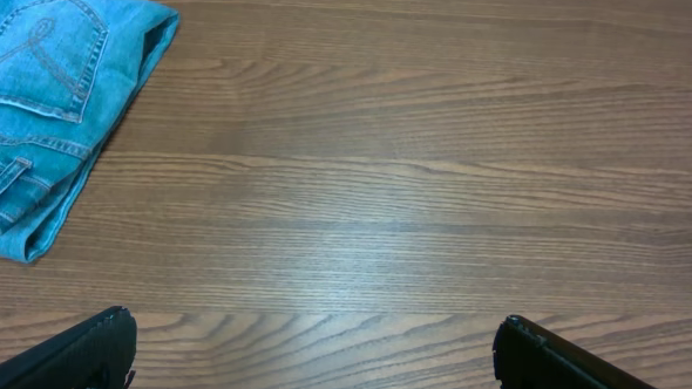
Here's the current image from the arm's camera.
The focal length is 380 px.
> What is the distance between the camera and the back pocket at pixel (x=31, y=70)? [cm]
36.2 cm
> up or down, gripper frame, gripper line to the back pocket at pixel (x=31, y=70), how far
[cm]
2.0 cm up
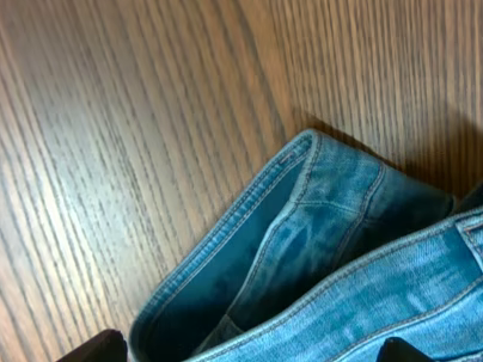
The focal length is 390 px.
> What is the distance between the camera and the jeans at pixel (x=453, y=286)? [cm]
14.8 cm
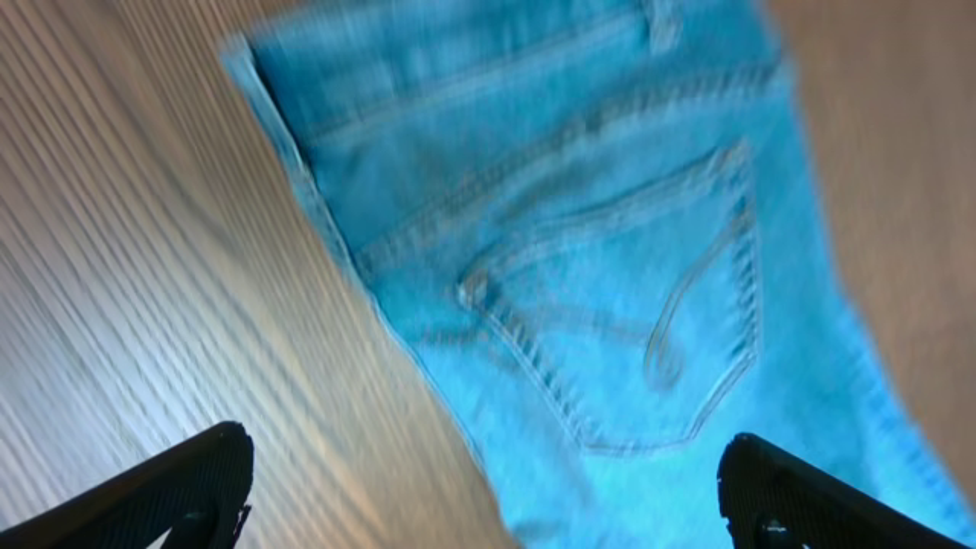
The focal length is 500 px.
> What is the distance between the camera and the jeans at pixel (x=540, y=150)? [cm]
23.8 cm
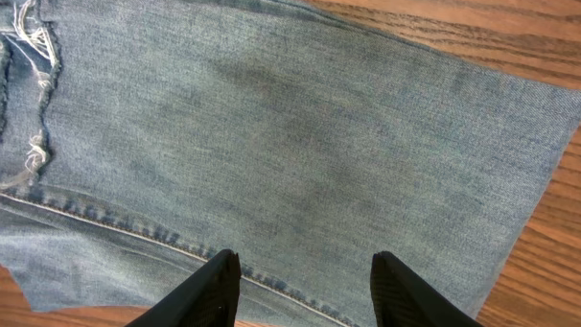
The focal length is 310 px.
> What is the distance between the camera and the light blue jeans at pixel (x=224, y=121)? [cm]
20.0 cm
